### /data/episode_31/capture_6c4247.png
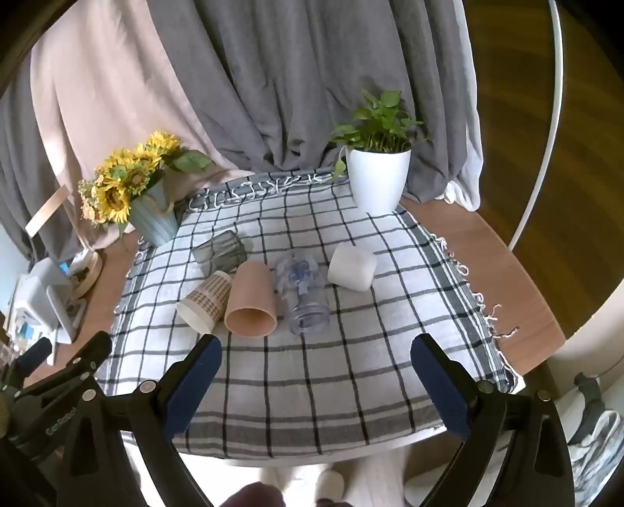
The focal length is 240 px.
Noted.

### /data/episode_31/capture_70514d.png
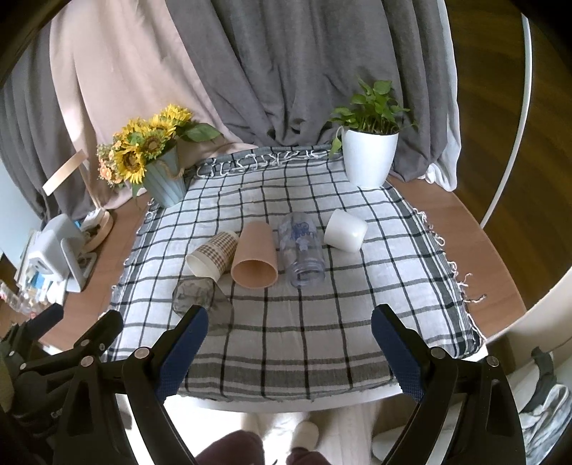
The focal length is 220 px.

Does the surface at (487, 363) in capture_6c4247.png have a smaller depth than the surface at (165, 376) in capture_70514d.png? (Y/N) N
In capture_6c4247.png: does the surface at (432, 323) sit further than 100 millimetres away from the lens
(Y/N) Y
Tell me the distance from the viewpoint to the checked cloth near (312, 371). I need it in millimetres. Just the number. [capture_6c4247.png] 304
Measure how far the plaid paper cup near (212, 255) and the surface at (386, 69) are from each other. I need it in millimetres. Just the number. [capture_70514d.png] 573
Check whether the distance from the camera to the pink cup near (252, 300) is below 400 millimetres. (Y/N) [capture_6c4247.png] Y
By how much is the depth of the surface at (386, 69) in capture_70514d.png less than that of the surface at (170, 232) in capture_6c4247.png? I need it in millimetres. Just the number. 174
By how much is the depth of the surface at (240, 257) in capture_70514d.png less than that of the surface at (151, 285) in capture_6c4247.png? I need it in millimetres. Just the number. 109
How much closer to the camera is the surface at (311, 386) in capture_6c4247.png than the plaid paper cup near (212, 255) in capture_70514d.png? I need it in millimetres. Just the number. 61
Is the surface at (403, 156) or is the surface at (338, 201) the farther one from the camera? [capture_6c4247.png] surface at (338, 201)
